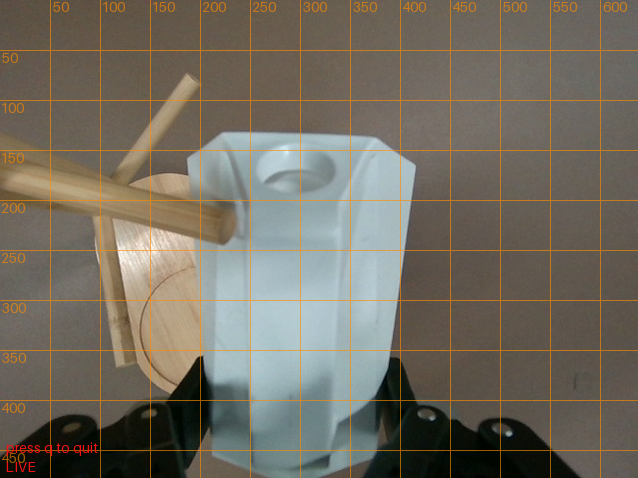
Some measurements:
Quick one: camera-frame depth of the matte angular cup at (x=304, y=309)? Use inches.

around 4.1in

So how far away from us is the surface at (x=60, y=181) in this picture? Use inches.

around 4.2in

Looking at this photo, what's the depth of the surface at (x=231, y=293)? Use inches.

around 4.2in

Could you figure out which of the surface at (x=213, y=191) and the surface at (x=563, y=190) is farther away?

the surface at (x=563, y=190)

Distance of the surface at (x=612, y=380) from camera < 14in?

no

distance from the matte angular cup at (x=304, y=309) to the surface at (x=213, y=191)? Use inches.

around 1.7in

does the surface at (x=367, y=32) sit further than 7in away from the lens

yes

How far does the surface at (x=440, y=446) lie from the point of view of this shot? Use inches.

around 3.9in

